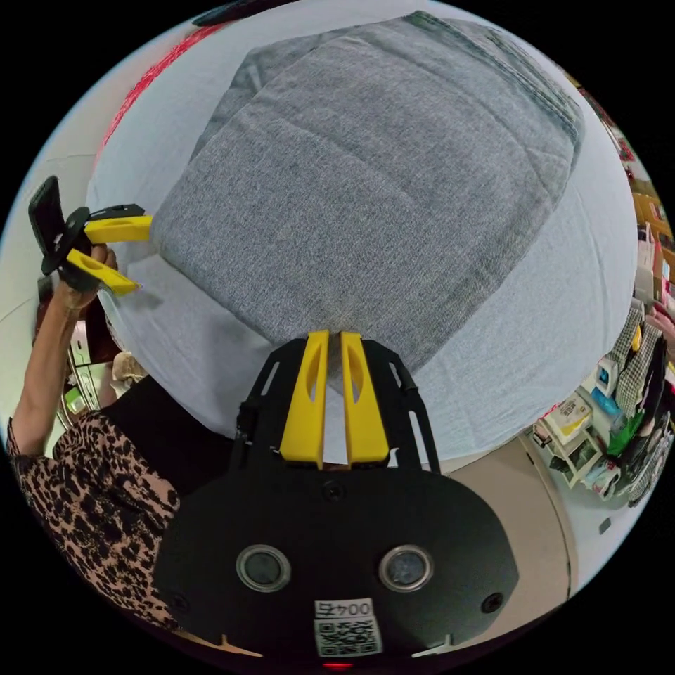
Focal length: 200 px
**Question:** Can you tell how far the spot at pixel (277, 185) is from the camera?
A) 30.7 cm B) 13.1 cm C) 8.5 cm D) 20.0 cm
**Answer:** B

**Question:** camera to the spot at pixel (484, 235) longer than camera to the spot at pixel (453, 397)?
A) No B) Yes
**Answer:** A

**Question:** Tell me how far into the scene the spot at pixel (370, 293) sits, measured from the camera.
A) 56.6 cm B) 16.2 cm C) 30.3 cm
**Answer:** B

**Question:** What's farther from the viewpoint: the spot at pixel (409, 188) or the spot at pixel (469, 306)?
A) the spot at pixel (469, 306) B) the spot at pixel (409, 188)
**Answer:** A

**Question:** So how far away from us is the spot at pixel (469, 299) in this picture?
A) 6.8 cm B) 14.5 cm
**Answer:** B

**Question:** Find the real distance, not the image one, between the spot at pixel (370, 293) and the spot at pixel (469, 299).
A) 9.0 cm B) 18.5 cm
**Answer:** A

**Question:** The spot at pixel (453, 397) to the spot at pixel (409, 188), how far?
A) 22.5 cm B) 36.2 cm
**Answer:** A

